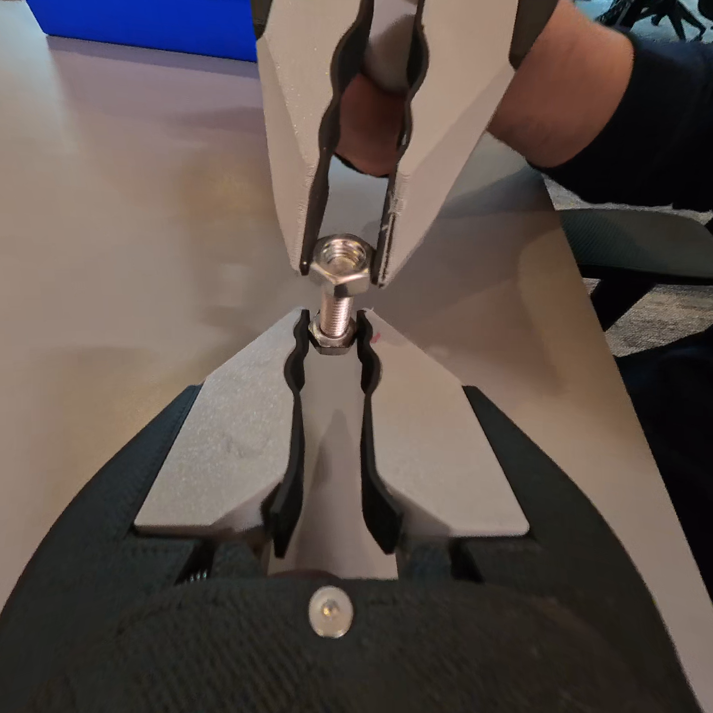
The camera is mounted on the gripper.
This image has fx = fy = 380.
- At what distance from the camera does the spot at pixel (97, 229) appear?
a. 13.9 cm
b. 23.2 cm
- b.
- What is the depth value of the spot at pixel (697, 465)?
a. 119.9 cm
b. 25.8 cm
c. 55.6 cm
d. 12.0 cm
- b.
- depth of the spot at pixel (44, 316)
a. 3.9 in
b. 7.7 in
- b.
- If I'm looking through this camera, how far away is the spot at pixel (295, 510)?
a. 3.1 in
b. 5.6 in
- a.
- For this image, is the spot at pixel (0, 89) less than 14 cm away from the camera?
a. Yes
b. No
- b.
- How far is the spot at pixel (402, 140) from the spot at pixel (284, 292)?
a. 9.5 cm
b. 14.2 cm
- b.
